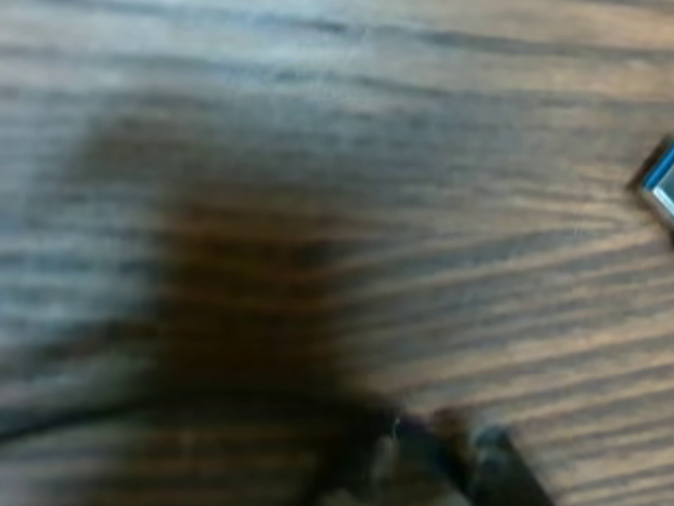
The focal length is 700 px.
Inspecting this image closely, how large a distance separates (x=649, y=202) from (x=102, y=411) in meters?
0.083

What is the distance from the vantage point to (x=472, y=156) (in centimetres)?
9.9

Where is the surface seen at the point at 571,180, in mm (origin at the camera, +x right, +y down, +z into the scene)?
(35, -11, 102)

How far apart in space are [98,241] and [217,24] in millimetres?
31

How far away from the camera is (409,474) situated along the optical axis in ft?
0.337

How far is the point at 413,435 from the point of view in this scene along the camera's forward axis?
10.2 centimetres

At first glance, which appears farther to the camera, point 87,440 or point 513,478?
point 87,440

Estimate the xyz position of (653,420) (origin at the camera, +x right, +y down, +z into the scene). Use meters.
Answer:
(0.051, 0.027, 0.108)

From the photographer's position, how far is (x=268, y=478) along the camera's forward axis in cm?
10.0

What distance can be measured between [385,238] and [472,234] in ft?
0.042

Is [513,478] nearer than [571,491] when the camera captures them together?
Yes

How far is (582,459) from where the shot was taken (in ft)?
0.350

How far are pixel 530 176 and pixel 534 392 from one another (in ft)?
0.107

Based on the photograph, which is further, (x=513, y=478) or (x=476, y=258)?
(x=476, y=258)

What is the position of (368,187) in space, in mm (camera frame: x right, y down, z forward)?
(5, -9, 98)

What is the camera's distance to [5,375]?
0.094 meters

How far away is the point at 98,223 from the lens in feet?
0.306

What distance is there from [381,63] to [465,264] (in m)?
0.031

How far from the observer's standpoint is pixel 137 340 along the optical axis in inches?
3.76

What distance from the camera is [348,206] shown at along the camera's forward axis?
0.098 metres

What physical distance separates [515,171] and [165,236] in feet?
0.162
